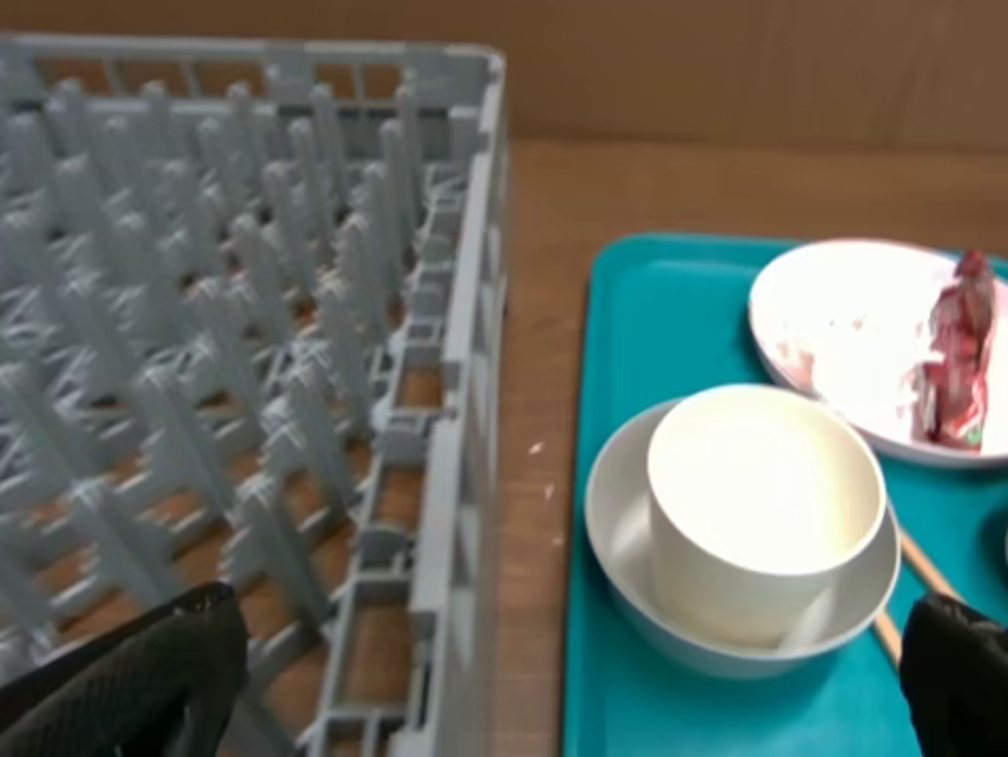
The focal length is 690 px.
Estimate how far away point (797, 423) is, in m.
0.241
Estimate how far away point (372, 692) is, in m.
0.249
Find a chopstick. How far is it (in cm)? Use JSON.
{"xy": [924, 569], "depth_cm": 29.6}
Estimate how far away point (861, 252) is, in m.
0.449
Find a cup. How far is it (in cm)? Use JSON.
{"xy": [770, 504], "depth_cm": 22.0}
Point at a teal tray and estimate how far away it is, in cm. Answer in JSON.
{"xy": [666, 326], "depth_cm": 41.9}
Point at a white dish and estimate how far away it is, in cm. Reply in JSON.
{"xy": [844, 282], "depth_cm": 44.3}
